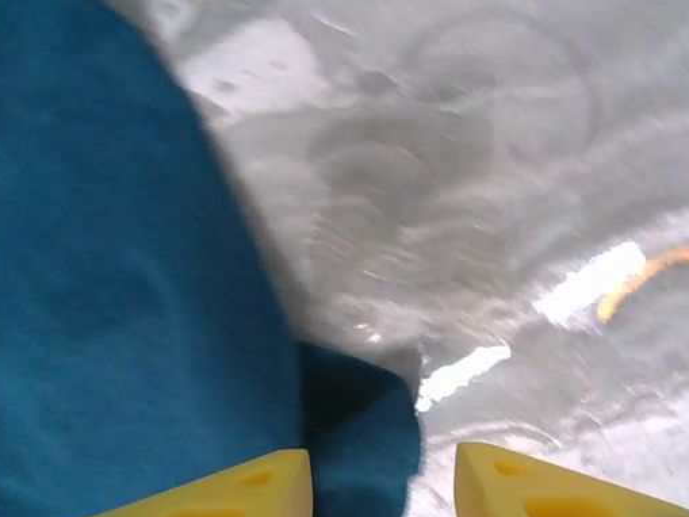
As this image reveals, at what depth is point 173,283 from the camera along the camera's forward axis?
0.418ft

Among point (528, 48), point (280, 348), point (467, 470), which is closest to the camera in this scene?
point (467, 470)

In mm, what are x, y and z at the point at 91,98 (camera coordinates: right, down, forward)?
(-57, -36, 124)

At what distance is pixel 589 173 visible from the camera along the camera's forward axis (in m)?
0.114

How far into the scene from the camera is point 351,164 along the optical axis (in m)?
0.122

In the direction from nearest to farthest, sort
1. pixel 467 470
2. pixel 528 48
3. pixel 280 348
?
pixel 467 470 → pixel 528 48 → pixel 280 348

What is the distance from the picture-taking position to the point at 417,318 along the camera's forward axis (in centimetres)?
12.9

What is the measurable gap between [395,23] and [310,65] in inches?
0.80

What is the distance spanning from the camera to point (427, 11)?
0.365 ft

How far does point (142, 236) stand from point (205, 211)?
16mm

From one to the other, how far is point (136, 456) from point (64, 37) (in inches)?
4.04

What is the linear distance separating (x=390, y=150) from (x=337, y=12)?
0.102 ft

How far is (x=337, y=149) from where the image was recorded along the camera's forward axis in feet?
0.398

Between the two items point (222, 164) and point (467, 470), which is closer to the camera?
point (467, 470)

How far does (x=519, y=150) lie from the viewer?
11.6 cm

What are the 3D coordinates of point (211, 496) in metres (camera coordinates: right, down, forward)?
(-0.018, 0.033, 0.074)

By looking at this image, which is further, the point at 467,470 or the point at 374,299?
the point at 374,299

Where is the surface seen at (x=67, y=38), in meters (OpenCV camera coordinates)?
(-0.061, -0.048, 0.121)

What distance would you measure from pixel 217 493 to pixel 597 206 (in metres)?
0.097

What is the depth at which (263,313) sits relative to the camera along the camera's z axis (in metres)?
0.129

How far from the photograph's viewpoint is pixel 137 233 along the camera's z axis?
127mm

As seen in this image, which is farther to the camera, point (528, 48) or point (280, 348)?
point (280, 348)
